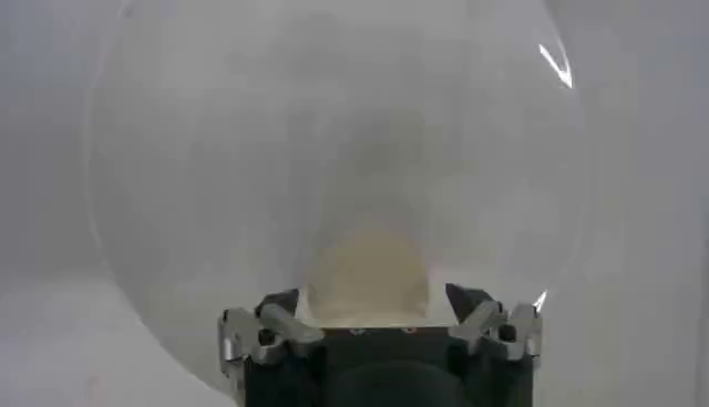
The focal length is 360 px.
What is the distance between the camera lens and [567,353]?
0.295 meters

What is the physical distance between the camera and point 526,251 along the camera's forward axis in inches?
10.80

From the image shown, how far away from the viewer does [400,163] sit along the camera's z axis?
0.787ft

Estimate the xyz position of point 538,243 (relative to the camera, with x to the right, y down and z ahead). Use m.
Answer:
(0.140, 0.027, 0.277)

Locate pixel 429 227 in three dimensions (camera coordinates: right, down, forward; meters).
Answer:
(0.049, 0.013, 0.248)

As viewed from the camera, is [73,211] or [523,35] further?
[523,35]

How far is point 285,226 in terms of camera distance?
0.724 feet

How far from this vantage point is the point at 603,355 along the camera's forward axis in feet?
1.007

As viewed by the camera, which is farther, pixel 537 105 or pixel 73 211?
pixel 537 105

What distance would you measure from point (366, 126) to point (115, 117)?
5.53 inches

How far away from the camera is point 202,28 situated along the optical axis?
7.71 inches

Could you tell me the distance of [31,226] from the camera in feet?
0.610

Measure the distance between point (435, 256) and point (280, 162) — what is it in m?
0.122

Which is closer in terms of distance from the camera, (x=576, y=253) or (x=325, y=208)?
(x=325, y=208)

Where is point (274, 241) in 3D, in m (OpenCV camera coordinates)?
(-0.050, 0.020, 0.219)

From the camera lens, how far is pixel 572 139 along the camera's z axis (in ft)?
0.917

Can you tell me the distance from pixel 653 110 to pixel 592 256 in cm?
13.9

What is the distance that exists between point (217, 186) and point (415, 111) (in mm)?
134

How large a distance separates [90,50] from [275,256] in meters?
0.148

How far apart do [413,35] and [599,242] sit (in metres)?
0.226

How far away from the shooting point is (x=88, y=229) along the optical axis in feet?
0.632
